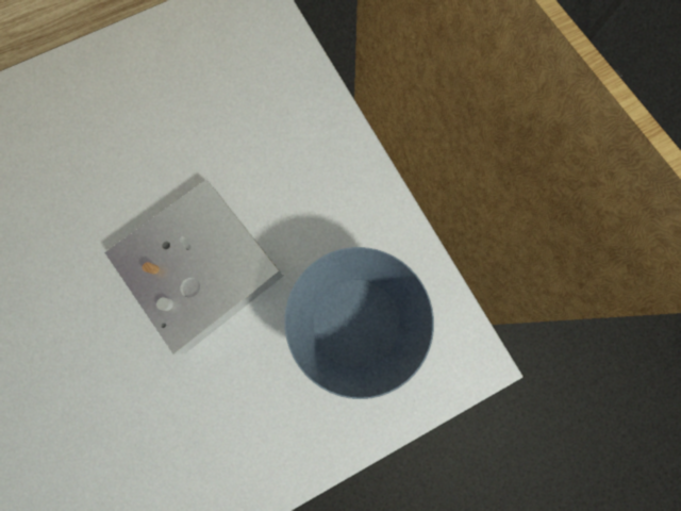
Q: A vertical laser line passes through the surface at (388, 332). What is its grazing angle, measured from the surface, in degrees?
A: 90
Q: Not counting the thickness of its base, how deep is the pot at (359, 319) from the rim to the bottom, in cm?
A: 10.0
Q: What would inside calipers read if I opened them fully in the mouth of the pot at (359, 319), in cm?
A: 15.7
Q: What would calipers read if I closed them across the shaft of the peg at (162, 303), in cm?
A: 1.6
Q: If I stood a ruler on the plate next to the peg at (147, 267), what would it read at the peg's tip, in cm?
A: 1.7
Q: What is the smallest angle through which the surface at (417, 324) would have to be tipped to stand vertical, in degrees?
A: 12
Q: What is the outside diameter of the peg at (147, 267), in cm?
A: 1.3
